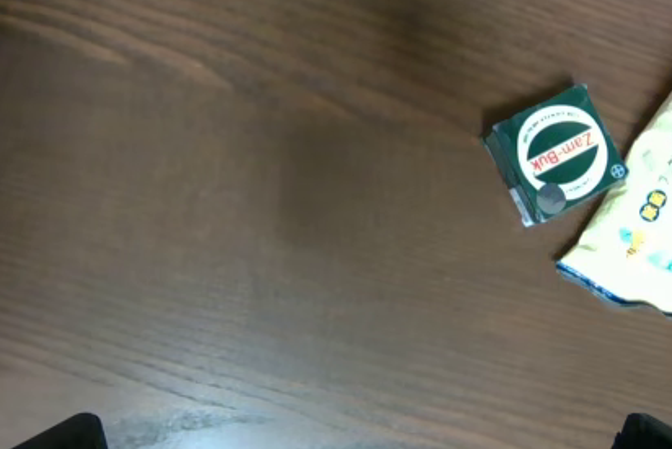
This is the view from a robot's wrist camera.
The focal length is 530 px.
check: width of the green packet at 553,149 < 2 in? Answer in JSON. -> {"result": false}
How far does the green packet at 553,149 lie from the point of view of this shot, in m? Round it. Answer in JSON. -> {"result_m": 0.31}
